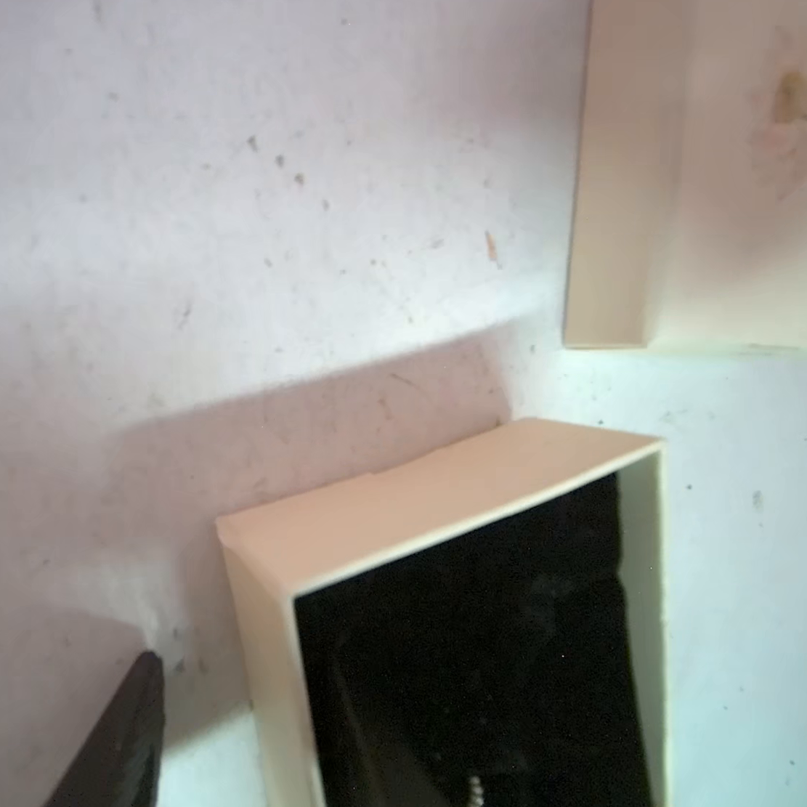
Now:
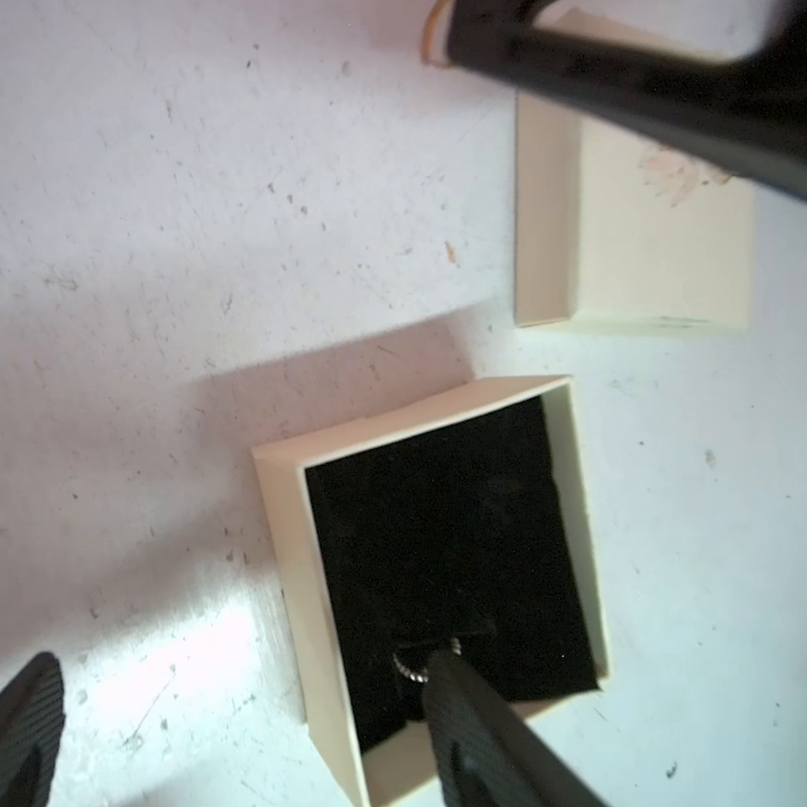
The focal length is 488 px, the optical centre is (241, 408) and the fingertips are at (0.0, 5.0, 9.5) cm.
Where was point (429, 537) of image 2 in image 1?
[454, 648]
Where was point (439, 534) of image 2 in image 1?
[466, 644]
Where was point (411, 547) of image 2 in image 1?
[429, 662]
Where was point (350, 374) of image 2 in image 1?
[353, 413]
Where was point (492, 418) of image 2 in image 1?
[552, 503]
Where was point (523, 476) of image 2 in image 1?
[579, 576]
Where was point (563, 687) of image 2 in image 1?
out of view
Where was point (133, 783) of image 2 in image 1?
out of view
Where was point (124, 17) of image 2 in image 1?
out of view
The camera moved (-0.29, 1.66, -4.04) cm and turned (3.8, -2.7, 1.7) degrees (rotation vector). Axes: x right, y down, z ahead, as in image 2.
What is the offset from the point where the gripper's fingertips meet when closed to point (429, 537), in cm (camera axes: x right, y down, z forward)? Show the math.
In image 1: (454, 648)
Lens distortion: small
Without the rotation = (454, 648) rotated by (-3.8, 2.7, -1.7) degrees = (498, 689)
Disparity in y = 689 − 537 = 152 px
Pixels from centre = 689 − 408 = 281 px
Depth = (focal length × move down − pixels from centre × move ahead) / disparity = (488 × 1.66 − 281 × (-4.04)) / 152 = (810.08 − (-1135.24)) / 152 = 1945.32 / 152 = 12.8 cm
Right of the camera ≈ 4.9 cm
Down from the camera ≈ 3.2 cm
Offset = (right, down, depth) − fingertips = (4.9, 3.2, 12.8) − (0.0, 5.0, 9.5) = (4.9, -1.8, 3.3) cm
Would closing now pinch that exact spot? no
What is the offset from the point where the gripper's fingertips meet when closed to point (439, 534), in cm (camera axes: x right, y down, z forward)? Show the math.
In image 1: (466, 644)
Lens distortion: small
Without the rotation = (466, 644) rotated by (-3.8, 2.7, -1.7) degrees = (511, 684)
Disparity in y = 684 − 534 = 150 px
Pixels from centre = 684 − 408 = 276 px
Depth = (focal length × move down − pixels from centre × move ahead) / disparity = (488 × 1.66 − 276 × (-4.04)) / 150 = (810.08 − (-1115.04)) / 150 = 1925.12 / 150 = 12.8 cm
Right of the camera ≈ 5.2 cm
Down from the camera ≈ 3.1 cm
Offset = (right, down, depth) − fingertips = (5.2, 3.1, 12.8) − (0.0, 5.0, 9.5) = (5.2, -1.9, 3.3) cm
Would closing now pinch that exact spot? no
